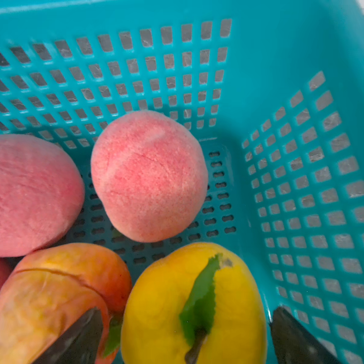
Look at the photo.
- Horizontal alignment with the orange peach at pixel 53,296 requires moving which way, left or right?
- Left
